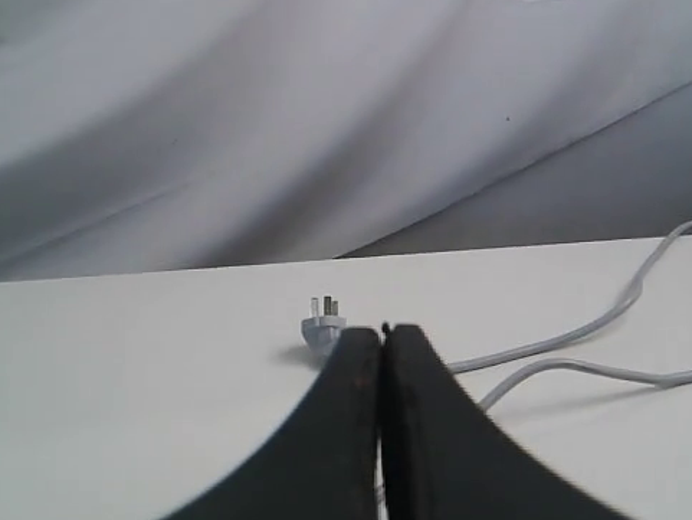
Which is the more distant of the spot at pixel (392, 45) and the plug near (322, 326)?
The spot at pixel (392, 45)
Give me the depth of the spot at pixel (146, 478).
45.1 centimeters
The spot at pixel (335, 48) vs the spot at pixel (630, 489): is the first one nearer the camera?
No
Depth to the spot at pixel (482, 310), please.
59.8 centimeters
what depth is the spot at pixel (438, 370) at
10.0 centimeters
Quick one: depth of the spot at pixel (679, 332)?
54.0 centimeters
